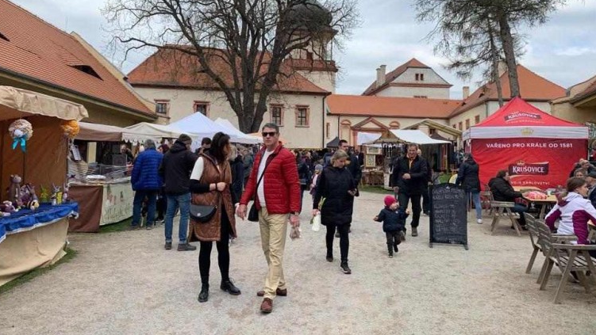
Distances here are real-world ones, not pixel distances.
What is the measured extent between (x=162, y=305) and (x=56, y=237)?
9.50 feet

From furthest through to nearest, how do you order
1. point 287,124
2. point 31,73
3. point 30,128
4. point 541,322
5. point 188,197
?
point 287,124
point 31,73
point 188,197
point 30,128
point 541,322

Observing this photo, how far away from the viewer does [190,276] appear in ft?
18.3

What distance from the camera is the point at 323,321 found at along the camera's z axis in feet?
13.5

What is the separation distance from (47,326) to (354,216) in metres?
8.55

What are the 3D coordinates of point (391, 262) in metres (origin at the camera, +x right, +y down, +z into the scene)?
(1.41, 1.44, 6.50)

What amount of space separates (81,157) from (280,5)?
1654 centimetres

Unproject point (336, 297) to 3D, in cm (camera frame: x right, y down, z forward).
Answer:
(44, 146, 482)

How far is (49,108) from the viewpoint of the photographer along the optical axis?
5766mm

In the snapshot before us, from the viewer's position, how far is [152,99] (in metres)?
36.3

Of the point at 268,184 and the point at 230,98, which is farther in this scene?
the point at 230,98

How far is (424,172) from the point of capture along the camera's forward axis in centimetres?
836

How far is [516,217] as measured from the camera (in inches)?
361

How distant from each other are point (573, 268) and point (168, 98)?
35211 mm

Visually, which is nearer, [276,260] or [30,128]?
[276,260]

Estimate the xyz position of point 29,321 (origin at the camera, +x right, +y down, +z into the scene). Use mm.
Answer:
(-2532, 1460, 4014)

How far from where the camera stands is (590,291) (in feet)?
16.7

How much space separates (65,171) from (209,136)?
6.50 meters

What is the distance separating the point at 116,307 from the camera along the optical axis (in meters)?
4.42

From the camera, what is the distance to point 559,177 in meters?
12.9

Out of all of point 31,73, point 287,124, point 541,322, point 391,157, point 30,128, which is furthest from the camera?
point 287,124

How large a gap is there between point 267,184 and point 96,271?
10.1 feet
